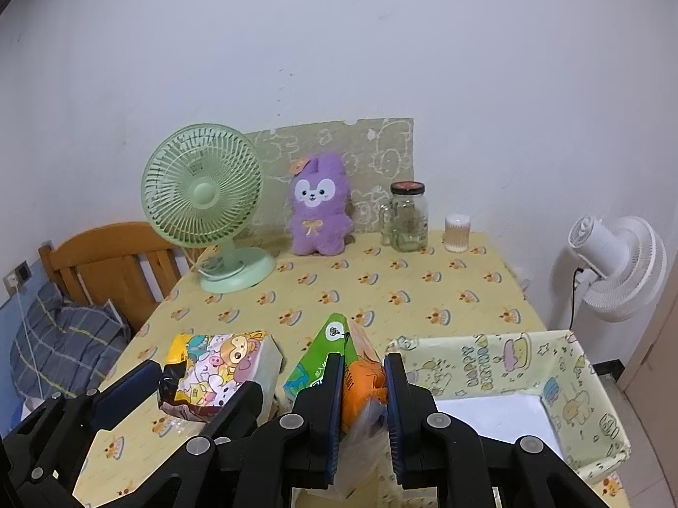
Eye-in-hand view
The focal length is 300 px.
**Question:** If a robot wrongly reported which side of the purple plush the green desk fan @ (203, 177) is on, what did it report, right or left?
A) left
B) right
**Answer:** B)

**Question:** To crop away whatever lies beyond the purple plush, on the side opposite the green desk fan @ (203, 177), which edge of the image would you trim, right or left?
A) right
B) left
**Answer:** A)

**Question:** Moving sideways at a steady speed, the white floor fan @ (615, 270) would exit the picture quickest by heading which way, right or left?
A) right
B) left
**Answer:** A)

